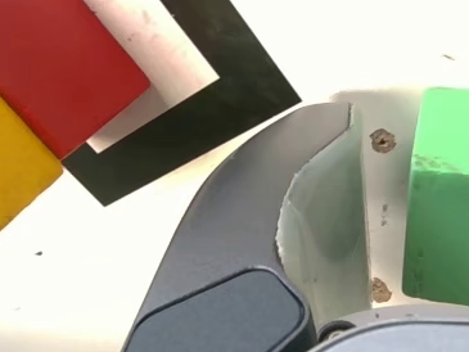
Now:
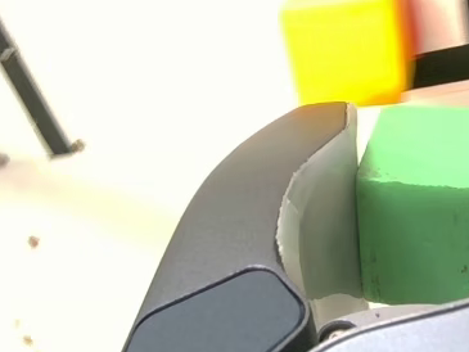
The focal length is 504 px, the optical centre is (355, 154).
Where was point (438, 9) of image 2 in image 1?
[151, 40]
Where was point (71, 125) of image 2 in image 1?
out of view
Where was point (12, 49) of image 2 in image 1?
out of view
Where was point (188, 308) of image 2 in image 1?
on the gripper
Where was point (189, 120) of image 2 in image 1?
out of view
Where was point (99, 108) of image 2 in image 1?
out of view
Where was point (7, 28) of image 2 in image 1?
out of view
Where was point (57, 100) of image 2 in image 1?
out of view
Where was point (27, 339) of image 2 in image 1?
out of view
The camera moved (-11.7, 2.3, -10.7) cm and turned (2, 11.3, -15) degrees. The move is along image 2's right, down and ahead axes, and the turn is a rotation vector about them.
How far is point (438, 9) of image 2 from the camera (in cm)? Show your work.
In image 1: (151, 40)
Lens distortion: small
Corrected for the turn = (151, 40) rotated by (-2, -11.3, 15) degrees = (67, -19)
Shift in x = 67 - 438 = -371 px
Pixels from centre = 67 - 355 = -288 px
Depth = (focal length * move right - pixels from centre * move ahead) / shift = (504 * (-11.7) - (-288) * (-10.7)) / (-371) = (-5896.8 - 3081.6) / (-371) = -8978.4 / (-371) = 24.2 cm
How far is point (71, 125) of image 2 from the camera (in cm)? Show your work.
In image 1: out of view, so can't triangulate
Depth by eye ≈ 30.8 cm
